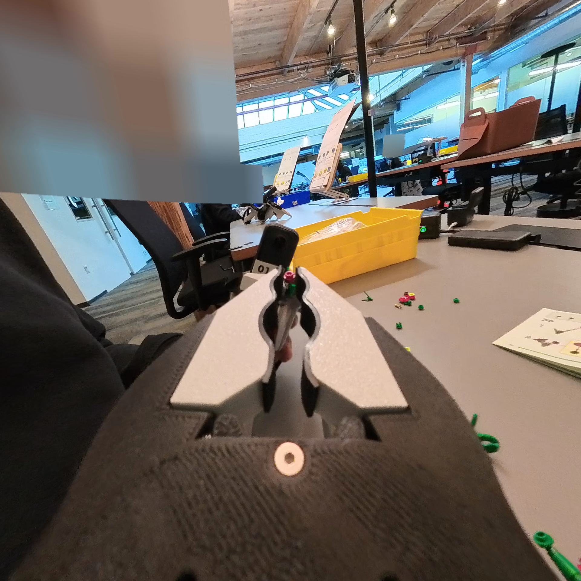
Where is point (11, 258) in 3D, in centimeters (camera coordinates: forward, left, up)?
(20.9, 23.9, 2.7)

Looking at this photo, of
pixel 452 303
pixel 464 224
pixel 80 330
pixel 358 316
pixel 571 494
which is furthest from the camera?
pixel 464 224

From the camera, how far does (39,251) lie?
3.086m

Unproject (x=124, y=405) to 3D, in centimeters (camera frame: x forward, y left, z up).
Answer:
(6.3, 4.3, -3.0)

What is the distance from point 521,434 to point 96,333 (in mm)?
456

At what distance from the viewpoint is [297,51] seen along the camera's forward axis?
193.62 inches

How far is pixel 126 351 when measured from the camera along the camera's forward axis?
32.1 centimetres

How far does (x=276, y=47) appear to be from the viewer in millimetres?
4651

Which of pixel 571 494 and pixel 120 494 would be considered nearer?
pixel 120 494

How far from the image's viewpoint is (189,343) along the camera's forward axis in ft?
0.270

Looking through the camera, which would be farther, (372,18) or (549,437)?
(372,18)

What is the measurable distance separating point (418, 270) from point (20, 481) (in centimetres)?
55.2

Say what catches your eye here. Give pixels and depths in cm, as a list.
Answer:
- yellow bin (355, 248): 50.2 cm
- open instruction booklet (547, 342): 24.8 cm

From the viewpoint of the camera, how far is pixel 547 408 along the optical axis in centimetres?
19.7

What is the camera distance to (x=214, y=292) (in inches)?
43.98

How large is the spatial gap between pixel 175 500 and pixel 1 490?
166mm

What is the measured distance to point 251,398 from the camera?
6.9 cm

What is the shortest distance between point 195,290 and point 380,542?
3.607 feet
